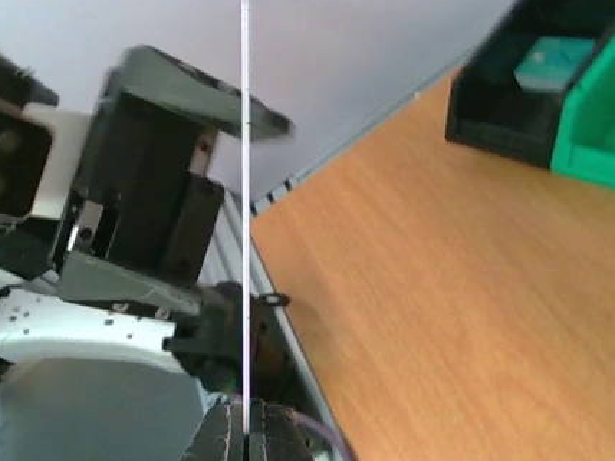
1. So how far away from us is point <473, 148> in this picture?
612 mm
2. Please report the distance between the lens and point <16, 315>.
510 mm
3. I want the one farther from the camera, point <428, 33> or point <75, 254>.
point <428, 33>
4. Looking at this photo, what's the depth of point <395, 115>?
731 mm
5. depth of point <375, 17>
720 mm
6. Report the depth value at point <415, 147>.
684 mm
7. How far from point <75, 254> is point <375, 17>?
596 mm
